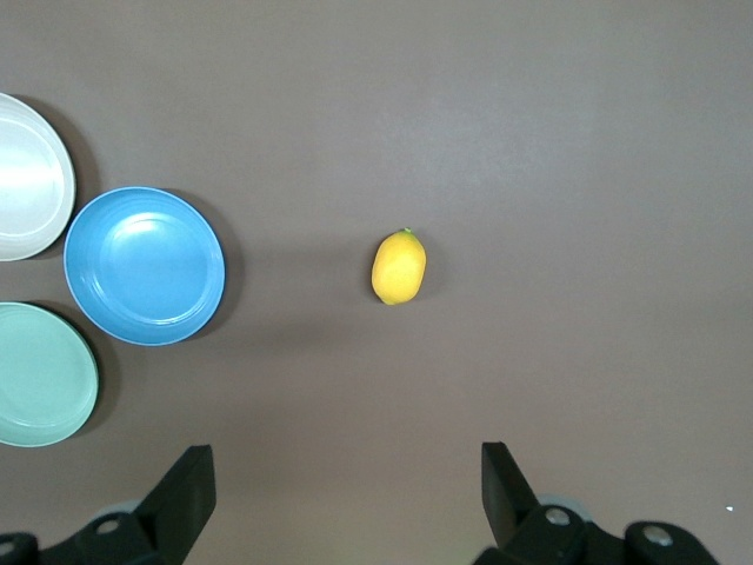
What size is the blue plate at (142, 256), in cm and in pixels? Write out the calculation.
Physical size ≈ 19.8 cm
Opposite edges: (85, 207), (203, 324)
Apparent size = √((203 - 85)² + (324 - 207)²) = 166 px
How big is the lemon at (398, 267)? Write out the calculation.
Physical size ≈ 8.4 cm
Opposite edges: (398, 232), (398, 303)
Apparent size = 303 - 232 = 71 px
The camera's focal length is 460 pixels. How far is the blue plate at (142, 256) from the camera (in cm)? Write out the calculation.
Depth = focal length × physical size / apparent size = 460 × 19.8 / 166 = 54.9 cm
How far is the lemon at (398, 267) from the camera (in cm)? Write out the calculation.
Depth = focal length × physical size / apparent size = 460 × 8.4 / 71 = 54.4 cm
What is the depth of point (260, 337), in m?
0.602
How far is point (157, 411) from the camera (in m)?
0.623
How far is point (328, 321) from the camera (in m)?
0.598
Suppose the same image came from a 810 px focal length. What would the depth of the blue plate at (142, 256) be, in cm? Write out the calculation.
Depth = focal length × physical size / apparent size = 810 × 19.8 / 166 = 96.6 cm
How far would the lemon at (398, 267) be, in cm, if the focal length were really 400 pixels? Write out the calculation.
Depth = focal length × physical size / apparent size = 400 × 8.4 / 71 = 47.3 cm
